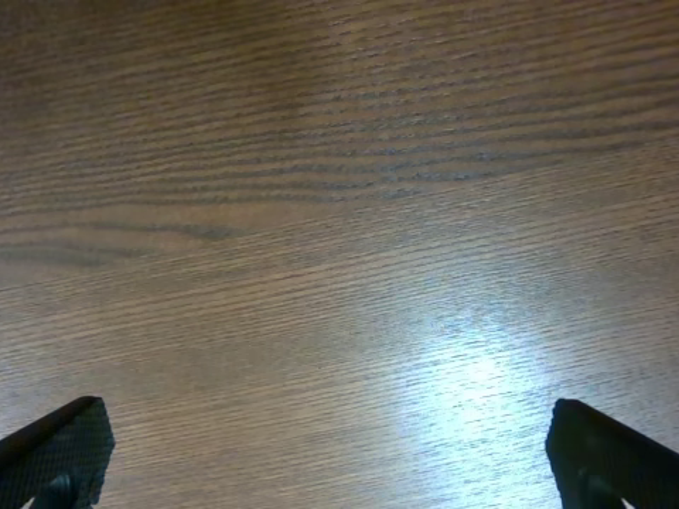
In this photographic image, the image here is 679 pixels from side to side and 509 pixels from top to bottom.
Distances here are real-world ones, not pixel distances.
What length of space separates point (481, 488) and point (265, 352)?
128 millimetres

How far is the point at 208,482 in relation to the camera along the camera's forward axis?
0.213 m

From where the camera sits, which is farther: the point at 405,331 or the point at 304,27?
the point at 405,331

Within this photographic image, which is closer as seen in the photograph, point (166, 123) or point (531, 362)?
point (166, 123)

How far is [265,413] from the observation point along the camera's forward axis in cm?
20.5

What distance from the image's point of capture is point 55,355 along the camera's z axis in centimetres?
18.9

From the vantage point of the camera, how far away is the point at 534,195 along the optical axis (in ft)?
0.617

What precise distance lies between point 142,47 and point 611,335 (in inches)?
8.96

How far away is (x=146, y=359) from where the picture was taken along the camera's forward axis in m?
0.193

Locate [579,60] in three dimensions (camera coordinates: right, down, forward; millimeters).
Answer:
(90, -74, 175)

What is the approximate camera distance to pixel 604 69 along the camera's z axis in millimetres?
177

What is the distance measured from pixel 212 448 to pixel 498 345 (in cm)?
13.7

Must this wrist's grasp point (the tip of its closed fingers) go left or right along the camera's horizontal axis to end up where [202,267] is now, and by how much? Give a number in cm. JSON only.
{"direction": "left", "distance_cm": 5.2}

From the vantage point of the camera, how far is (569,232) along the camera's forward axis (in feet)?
0.636

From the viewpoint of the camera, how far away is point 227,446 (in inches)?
8.19

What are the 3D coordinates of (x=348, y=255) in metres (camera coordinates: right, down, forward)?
(0.004, 0.000, 0.188)

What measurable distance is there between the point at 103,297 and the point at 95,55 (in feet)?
0.303

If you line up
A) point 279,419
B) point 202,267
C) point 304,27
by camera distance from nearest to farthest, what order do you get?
point 304,27, point 202,267, point 279,419

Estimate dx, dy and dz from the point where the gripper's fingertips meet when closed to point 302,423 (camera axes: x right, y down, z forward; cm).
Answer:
(-1.4, 4.2, 11.3)

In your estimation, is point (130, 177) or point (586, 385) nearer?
point (130, 177)

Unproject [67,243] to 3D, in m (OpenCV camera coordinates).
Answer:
(-0.107, -0.004, 0.176)

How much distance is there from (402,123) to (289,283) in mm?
77

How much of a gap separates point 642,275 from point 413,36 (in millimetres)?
142

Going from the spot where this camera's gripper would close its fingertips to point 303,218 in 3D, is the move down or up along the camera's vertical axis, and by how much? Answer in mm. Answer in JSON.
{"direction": "up", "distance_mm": 49}

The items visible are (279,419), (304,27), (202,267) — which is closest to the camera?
(304,27)

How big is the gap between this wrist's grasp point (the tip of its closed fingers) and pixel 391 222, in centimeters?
10.5

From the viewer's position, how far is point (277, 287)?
0.621ft
